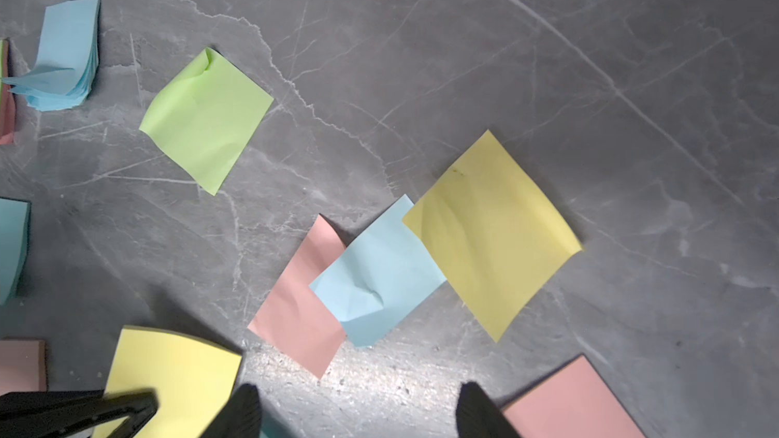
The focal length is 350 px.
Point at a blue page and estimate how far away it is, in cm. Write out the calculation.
Position in the image: (382, 278)
Edge pixels: (353, 241), (415, 307)
Size in pixels = sqrt((415 - 353)^2 + (307 - 241)^2) = 91 px
Physical size: about 5.1 cm
Distance = focal length * physical size / size in pixels = 350 * 5.1 / 91 = 19.6 cm
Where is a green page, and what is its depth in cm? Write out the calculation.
Position in the image: (203, 118)
Edge pixels: (173, 160), (243, 74)
Size in pixels = sqrt((243 - 173)^2 + (160 - 74)^2) = 111 px
Physical size: about 7.5 cm
Distance = focal length * physical size / size in pixels = 350 * 7.5 / 111 = 23.6 cm
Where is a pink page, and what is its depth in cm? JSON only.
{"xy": [568, 418], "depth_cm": 18.7}
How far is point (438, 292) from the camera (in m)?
0.205
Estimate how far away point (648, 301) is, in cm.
17.8
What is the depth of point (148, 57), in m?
0.249
